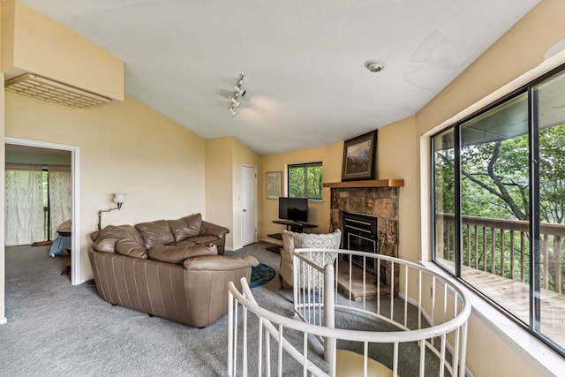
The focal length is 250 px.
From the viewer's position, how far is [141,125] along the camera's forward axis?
459 centimetres

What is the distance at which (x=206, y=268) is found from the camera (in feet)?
7.72

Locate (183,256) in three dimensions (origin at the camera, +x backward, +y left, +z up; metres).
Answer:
(-2.45, 0.99, -0.68)

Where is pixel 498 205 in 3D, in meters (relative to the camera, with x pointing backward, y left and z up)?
(-1.78, -1.56, -0.12)

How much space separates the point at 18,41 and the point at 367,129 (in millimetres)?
4056

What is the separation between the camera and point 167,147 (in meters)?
5.07

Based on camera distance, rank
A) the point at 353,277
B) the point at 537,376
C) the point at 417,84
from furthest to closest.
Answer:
the point at 353,277 > the point at 417,84 > the point at 537,376

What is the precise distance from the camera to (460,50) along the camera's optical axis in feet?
5.63

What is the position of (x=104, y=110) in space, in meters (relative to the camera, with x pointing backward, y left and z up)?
(-4.00, 2.90, 1.27)

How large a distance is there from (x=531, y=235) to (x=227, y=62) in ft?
9.46

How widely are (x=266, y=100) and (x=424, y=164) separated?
2165 millimetres

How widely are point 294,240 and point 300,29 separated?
2.28 meters

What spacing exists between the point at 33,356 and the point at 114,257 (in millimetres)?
940

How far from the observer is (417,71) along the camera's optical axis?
211 cm

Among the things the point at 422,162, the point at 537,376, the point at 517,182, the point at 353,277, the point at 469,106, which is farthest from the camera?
the point at 353,277

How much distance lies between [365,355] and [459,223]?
1909mm

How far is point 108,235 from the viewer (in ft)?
11.3

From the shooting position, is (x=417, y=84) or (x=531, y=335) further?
(x=417, y=84)

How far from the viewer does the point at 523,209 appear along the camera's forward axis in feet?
4.97

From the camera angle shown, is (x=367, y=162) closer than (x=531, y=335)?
No

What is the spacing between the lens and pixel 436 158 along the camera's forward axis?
270 centimetres

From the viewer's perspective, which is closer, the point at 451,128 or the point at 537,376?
the point at 537,376

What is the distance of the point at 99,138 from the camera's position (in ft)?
13.0
